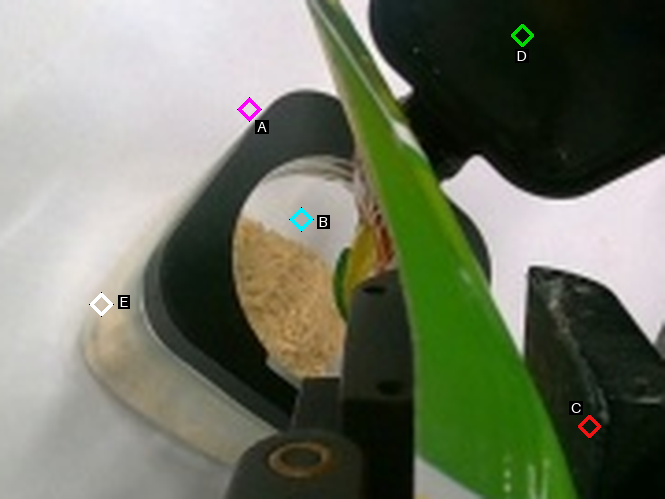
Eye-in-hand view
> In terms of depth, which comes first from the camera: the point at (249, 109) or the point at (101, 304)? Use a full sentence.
Of the point at (101, 304) and the point at (249, 109), the one nearer the lens is the point at (101, 304).
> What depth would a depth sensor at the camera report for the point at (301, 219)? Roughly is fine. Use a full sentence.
The range from the camera to the point at (301, 219) is 284 mm.
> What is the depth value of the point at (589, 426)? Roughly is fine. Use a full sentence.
From the viewpoint of this photo, the point at (589, 426) is 81 mm away.
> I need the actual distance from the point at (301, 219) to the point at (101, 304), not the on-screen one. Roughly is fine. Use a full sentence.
The point at (101, 304) lies at a distance from the point at (301, 219) of about 78 mm.
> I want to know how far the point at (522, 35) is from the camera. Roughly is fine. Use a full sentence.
The range from the camera to the point at (522, 35) is 180 mm.
